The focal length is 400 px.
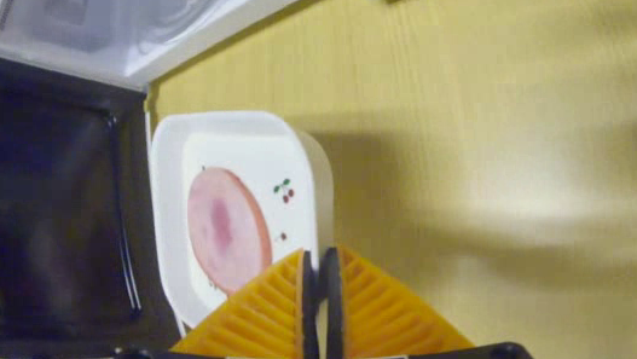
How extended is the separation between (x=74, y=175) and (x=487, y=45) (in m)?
0.397

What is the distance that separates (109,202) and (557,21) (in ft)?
1.417

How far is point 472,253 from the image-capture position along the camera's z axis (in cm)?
21.3

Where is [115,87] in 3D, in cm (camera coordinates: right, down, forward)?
(-23.4, -10.9, 38.8)

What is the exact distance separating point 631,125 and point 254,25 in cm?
31.6

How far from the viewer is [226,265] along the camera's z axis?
0.200 m

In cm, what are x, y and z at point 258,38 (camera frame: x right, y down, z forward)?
(-5.5, -14.3, 32.4)

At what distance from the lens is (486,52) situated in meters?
0.202

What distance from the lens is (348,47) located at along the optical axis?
264 millimetres

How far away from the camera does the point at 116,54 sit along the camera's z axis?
0.386 m

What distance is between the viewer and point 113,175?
381 millimetres

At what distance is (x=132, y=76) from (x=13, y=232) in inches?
9.48

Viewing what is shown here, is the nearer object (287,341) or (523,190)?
(287,341)

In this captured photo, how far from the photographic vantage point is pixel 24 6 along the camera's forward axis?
0.285 metres

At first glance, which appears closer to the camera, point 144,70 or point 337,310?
point 337,310

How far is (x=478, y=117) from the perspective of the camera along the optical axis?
209 mm

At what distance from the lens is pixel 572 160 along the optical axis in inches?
6.93

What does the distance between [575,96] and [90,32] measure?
0.470m

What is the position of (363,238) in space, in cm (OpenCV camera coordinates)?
(3.0, 4.6, 25.8)

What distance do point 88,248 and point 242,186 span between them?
0.850 ft

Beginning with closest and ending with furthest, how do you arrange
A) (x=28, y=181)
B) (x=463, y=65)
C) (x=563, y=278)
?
1. (x=563, y=278)
2. (x=463, y=65)
3. (x=28, y=181)

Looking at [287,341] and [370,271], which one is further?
[370,271]

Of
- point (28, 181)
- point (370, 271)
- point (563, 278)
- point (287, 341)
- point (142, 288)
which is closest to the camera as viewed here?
point (287, 341)
